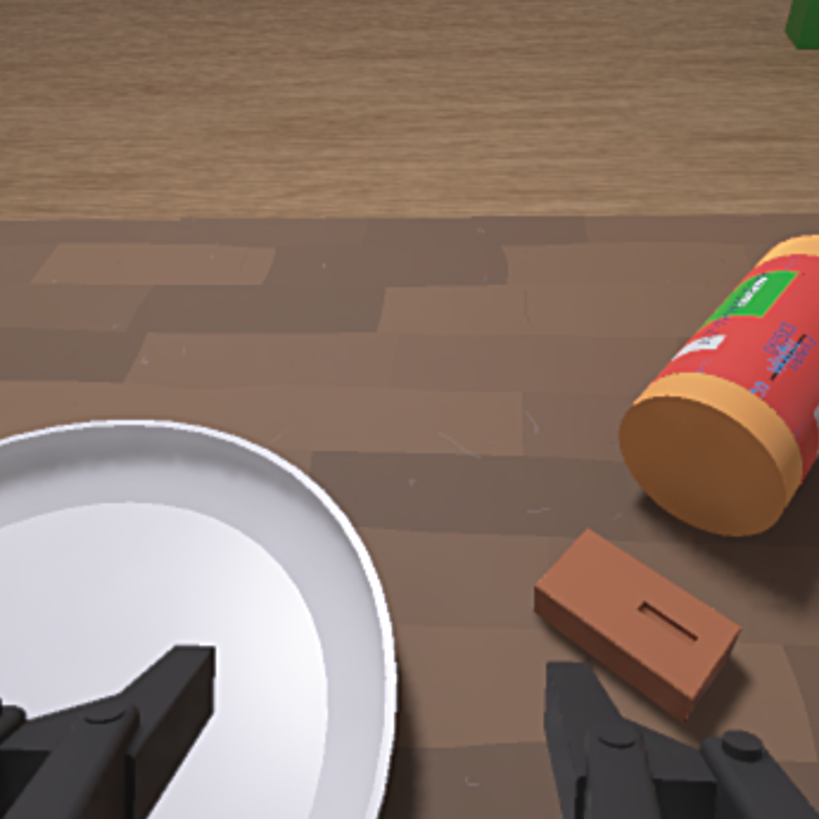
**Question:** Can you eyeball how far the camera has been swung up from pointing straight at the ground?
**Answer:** about 45 deg

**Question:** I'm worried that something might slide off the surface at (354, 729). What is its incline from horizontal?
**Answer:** about 34 deg

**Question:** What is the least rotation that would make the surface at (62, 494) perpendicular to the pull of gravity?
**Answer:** about 28 deg

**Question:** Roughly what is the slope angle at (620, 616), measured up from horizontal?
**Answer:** about 0 deg

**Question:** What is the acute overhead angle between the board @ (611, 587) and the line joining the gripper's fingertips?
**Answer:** about 40 deg

